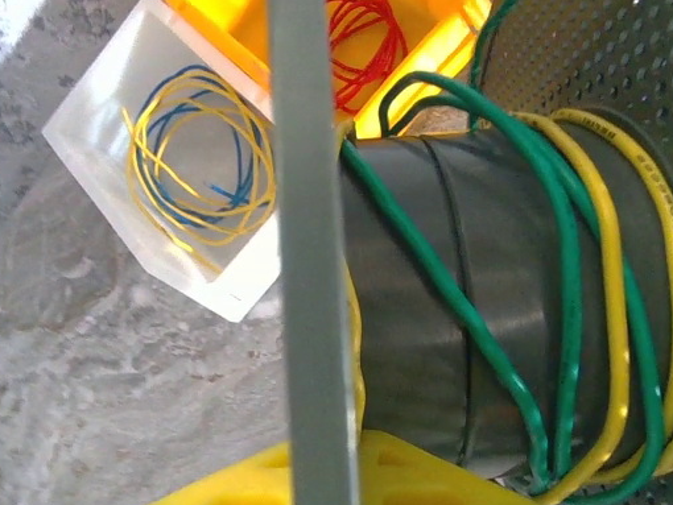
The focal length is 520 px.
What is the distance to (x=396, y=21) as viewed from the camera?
1.126 ft

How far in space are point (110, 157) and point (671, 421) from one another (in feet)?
1.212

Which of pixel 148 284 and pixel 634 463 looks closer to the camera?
pixel 634 463

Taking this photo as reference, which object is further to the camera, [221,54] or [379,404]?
[221,54]

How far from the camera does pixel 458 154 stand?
0.327 feet

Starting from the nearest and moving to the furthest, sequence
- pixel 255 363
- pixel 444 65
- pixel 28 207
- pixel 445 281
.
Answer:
1. pixel 445 281
2. pixel 444 65
3. pixel 255 363
4. pixel 28 207

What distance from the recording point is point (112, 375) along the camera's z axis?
1.275ft

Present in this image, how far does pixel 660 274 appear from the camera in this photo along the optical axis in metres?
0.087

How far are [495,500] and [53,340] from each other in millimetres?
433

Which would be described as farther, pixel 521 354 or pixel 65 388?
pixel 65 388

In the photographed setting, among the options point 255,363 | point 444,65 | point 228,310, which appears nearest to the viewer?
point 444,65

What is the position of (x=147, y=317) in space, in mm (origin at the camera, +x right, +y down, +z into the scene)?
(-143, 49, 386)

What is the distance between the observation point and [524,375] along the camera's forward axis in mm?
86

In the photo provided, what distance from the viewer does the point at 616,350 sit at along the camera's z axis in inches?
3.31

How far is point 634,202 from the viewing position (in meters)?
0.090

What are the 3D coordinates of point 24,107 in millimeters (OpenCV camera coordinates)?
(-262, -122, 429)

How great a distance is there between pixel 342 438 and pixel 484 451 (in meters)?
0.060

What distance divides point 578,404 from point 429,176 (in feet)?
0.156

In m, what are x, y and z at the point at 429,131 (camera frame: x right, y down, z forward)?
(0.059, -0.077, 0.333)

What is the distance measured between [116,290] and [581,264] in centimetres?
38.0

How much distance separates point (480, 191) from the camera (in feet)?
0.306

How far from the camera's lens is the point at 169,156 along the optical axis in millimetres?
386
